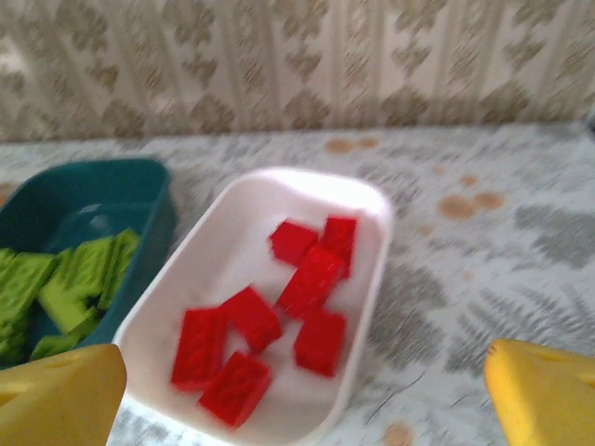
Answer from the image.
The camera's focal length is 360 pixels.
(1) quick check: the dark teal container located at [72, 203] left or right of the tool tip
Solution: left
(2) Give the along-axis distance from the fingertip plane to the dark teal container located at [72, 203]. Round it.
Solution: approx. 13 inches
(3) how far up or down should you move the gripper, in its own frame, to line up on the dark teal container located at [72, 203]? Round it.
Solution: down: 3 inches
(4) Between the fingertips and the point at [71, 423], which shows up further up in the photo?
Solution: the fingertips
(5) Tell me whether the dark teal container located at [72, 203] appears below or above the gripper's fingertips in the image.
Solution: above
